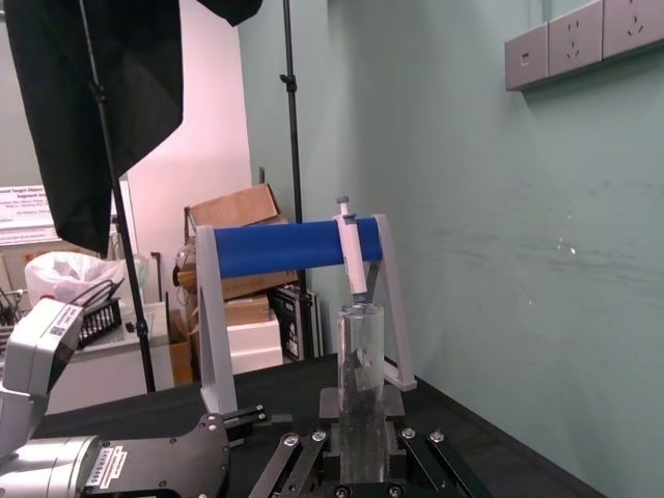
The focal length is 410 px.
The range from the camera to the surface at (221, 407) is 20.0 in.
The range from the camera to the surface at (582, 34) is 24.1 in.
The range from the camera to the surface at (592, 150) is 25.9 in.
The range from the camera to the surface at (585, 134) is 26.2 in.
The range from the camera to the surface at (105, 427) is 22.6 in.
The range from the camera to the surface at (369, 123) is 49.7 in.
